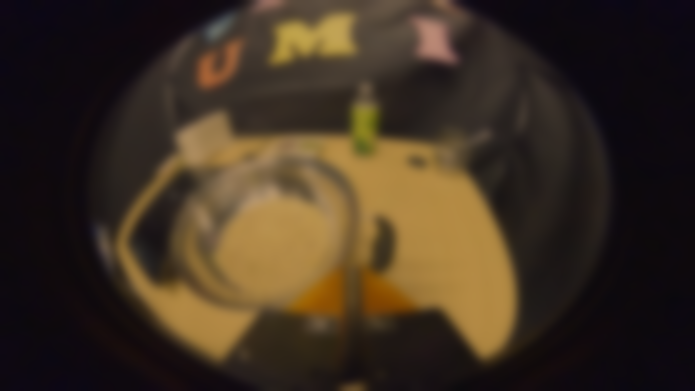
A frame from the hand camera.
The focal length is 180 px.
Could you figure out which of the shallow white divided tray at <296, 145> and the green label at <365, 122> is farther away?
shallow white divided tray

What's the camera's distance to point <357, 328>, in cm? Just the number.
6.1

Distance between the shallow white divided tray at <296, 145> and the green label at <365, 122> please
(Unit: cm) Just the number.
22.7

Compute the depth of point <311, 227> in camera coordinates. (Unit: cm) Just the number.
24.8

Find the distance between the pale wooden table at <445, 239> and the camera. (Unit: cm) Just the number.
24.2

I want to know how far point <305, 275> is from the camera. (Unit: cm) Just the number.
19.0

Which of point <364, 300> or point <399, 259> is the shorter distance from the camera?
point <364, 300>

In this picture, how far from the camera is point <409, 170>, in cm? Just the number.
39.9

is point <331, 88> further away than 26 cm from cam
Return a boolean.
true

